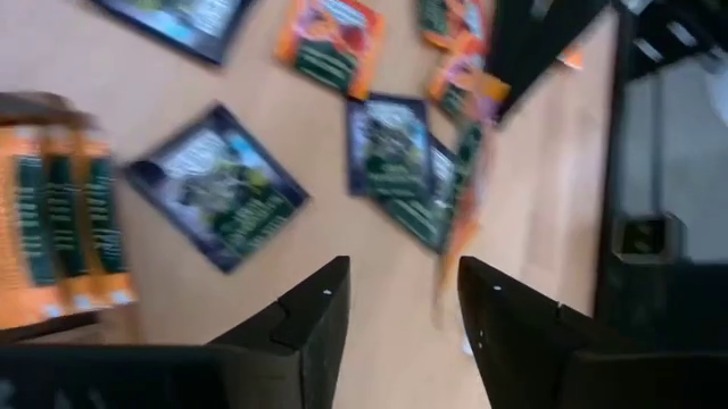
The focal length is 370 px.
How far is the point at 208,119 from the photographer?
20.7 centimetres

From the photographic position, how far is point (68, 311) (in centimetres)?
12.4

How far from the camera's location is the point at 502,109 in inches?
4.69

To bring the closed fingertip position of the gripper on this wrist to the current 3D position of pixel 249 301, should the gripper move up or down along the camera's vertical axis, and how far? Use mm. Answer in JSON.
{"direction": "down", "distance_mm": 31}

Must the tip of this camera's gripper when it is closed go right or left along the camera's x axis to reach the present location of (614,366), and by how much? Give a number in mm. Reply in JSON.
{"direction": "right", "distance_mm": 22}

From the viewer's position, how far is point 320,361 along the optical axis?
69 mm

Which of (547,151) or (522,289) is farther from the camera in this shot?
(547,151)

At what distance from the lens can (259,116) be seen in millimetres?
222

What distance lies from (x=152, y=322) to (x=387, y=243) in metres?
0.140

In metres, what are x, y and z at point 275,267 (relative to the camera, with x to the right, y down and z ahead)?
(-0.053, 0.033, 0.212)

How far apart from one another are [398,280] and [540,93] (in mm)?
235

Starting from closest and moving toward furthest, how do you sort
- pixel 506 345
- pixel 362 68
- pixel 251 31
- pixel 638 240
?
pixel 506 345 → pixel 251 31 → pixel 362 68 → pixel 638 240

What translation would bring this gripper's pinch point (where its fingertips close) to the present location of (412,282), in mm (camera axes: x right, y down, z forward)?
(20, 30, 141)

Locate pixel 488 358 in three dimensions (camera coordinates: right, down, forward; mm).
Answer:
(28, 35, 86)

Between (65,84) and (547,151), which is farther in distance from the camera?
(547,151)

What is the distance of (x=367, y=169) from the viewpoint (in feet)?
0.800

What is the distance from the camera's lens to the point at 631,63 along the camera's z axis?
436 millimetres

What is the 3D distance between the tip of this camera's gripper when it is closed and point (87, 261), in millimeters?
110

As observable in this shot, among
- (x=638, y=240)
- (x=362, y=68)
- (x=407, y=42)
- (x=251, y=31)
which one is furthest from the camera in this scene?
(x=638, y=240)

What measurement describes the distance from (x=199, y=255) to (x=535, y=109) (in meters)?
0.307

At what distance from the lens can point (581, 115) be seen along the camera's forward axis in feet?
1.218

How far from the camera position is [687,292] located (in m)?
0.361

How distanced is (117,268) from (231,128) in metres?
0.104

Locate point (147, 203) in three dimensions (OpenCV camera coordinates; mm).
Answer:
(-113, -3, 188)

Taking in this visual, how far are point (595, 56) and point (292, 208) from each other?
38.6 centimetres

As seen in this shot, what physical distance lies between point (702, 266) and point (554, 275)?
0.214 meters

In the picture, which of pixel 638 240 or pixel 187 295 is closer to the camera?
pixel 187 295
